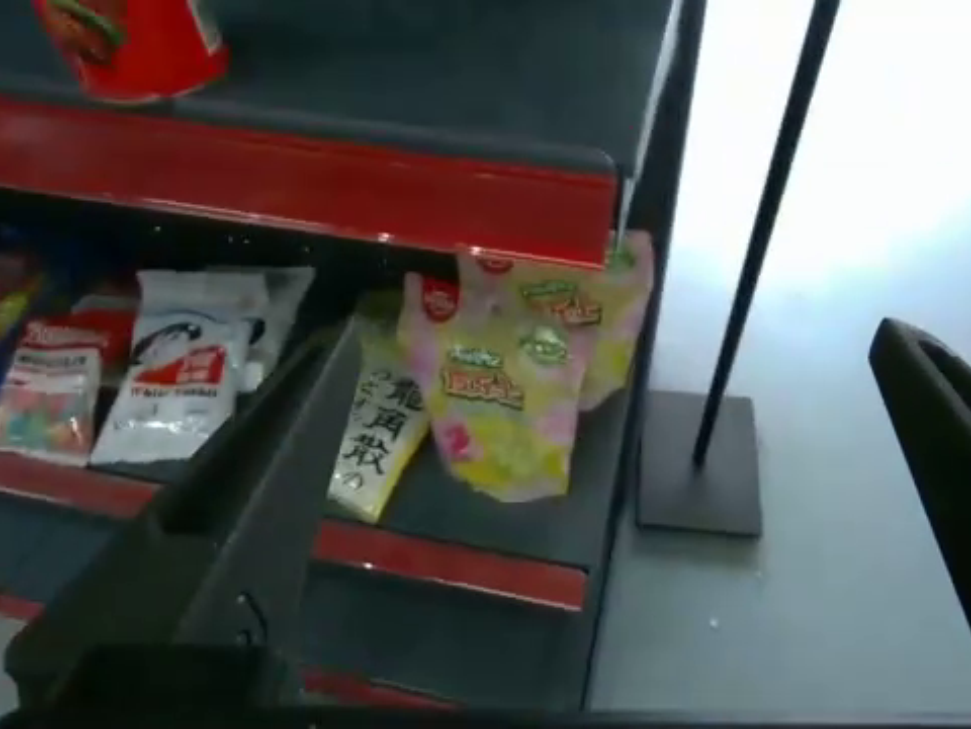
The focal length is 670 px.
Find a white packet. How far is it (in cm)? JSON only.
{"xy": [174, 403], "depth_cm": 67.3}
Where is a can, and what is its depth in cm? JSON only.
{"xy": [144, 49], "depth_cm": 27.8}
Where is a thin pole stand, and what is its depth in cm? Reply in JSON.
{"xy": [696, 497], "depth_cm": 115.0}
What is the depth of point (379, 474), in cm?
63.5
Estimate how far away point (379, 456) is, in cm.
64.5
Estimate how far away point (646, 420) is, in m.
1.222
